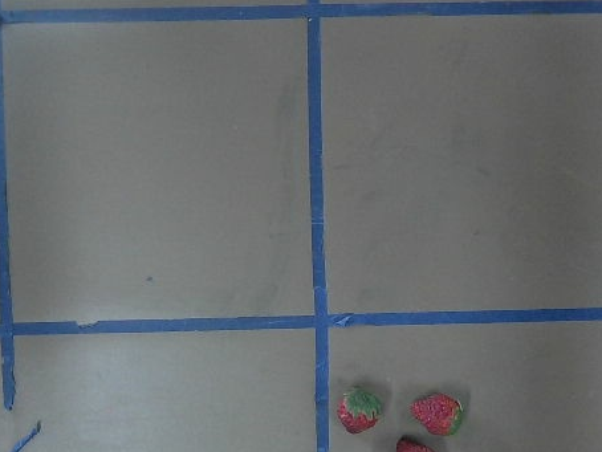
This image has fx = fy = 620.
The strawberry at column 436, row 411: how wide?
Best guess: 34 mm.
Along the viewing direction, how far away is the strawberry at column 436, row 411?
About 463 mm from the camera.
